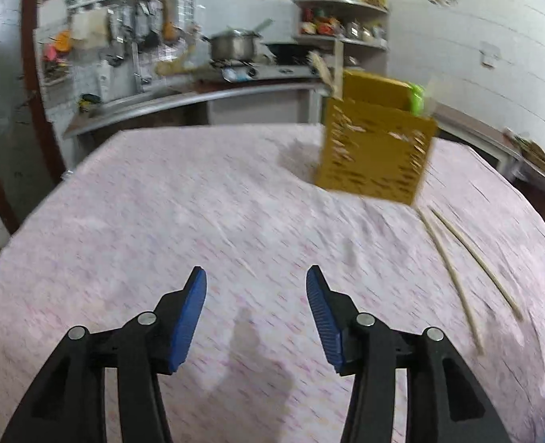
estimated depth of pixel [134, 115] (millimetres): 743
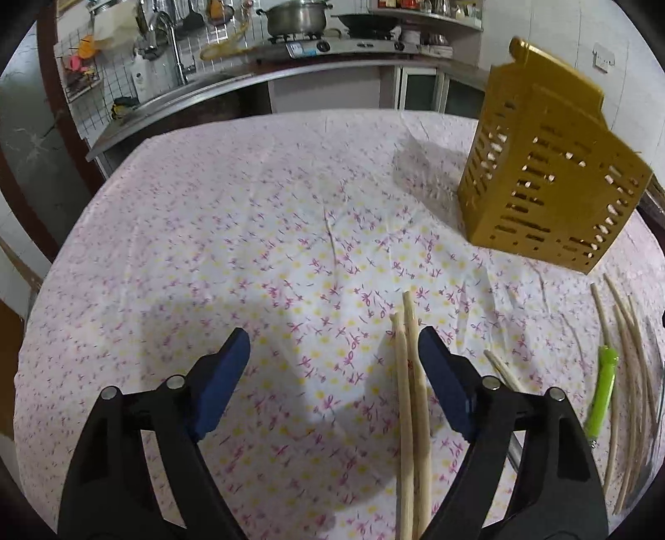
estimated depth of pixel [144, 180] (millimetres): 242
